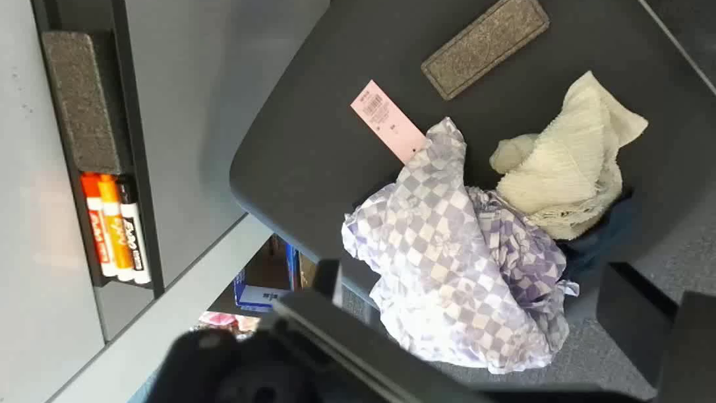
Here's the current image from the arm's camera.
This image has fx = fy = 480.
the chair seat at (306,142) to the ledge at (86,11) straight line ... 265 mm
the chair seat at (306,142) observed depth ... 621 mm
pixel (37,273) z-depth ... 500 mm
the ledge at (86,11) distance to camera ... 447 mm
